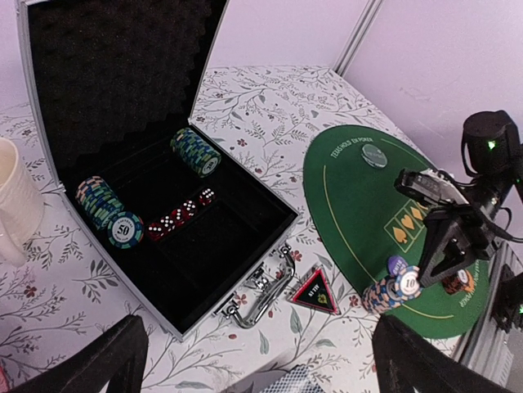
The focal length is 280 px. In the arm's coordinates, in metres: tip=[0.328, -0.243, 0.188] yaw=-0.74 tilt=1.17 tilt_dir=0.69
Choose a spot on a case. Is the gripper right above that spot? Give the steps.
Case: pixel (113, 67)
Going straight down, the gripper lands at: (198, 366)
Error right in the image ≈ -0.134 m
Error up in the image ≈ 0.209 m
Image right, in the arm's axes = (cos(yaw), sin(yaw)) = (cos(-0.74), sin(-0.74)) = (0.738, -0.674)
Image up, in the arm's axes = (-sin(yaw), cos(yaw)) = (0.674, 0.738)
Move = error right × image right + error up × image up = -0.134 × (0.738, -0.674) + 0.209 × (0.674, 0.738) = (0.042, 0.245) m
Target = tip + move = (0.328, -0.243) + (0.042, 0.245) = (0.370, 0.002) m
Distance to move = √(0.042² + 0.245²) = 0.249 m
Lined up (within 0.02 m)? 0.249 ≥ 0.02, so no
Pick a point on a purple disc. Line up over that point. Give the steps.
Purple disc: pixel (396, 264)
Going straight down, the gripper lands at: (198, 366)
Error right in the image ≈ 0.275 m
Error up in the image ≈ 0.142 m
Image right, in the arm's axes = (cos(yaw), sin(yaw)) = (cos(-0.74), sin(-0.74)) = (0.738, -0.674)
Image up, in the arm's axes = (-sin(yaw), cos(yaw)) = (0.674, 0.738)
Move = error right × image right + error up × image up = 0.275 × (0.738, -0.674) + 0.142 × (0.674, 0.738) = (0.299, -0.081) m
Target = tip + move = (0.328, -0.243) + (0.299, -0.081) = (0.627, -0.324) m
Distance to move = √(0.299² + (-0.081)²) = 0.310 m
Lined up before the move (within 0.02 m)? 0.310 ≥ 0.02, so no
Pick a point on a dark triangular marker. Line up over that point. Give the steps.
Dark triangular marker: pixel (315, 295)
Going straight down, the gripper lands at: (198, 366)
Error right in the image ≈ 0.127 m
Error up in the image ≈ 0.088 m
Image right, in the arm's axes = (cos(yaw), sin(yaw)) = (cos(-0.74), sin(-0.74)) = (0.738, -0.674)
Image up, in the arm's axes = (-sin(yaw), cos(yaw)) = (0.674, 0.738)
Move = error right × image right + error up × image up = 0.127 × (0.738, -0.674) + 0.088 × (0.674, 0.738) = (0.153, -0.021) m
Target = tip + move = (0.328, -0.243) + (0.153, -0.021) = (0.481, -0.264) m
Distance to move = √(0.153² + (-0.021)²) = 0.154 m
Lined up before the move (within 0.02 m)? 0.154 ≥ 0.02, so no
